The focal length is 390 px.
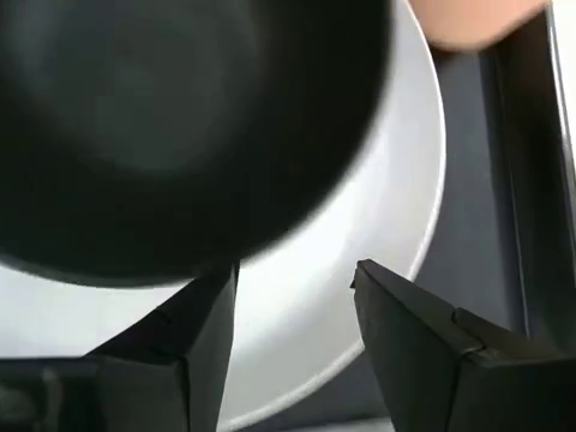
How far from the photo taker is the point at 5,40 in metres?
0.143

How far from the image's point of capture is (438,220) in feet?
0.659

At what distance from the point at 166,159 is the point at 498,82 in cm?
18.8

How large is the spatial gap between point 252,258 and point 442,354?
0.107 m

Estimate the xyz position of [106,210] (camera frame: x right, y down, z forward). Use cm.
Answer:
(-7.0, -0.2, 14.5)

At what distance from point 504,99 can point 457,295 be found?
4.50 inches

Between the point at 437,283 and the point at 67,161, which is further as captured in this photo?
the point at 437,283

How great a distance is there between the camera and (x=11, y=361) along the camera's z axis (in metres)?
0.034

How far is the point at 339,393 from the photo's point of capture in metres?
0.175

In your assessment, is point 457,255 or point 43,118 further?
point 457,255

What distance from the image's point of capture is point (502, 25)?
20.3cm

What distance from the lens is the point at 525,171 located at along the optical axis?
0.219 metres

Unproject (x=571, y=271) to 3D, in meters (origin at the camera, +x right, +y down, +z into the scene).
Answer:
(0.142, 0.028, 0.203)

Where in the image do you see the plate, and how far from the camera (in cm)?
[389,205], 17.5 cm

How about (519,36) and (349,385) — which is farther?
(519,36)

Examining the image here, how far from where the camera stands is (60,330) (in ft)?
0.456

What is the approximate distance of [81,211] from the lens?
5.57 inches

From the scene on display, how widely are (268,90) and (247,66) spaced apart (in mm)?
14
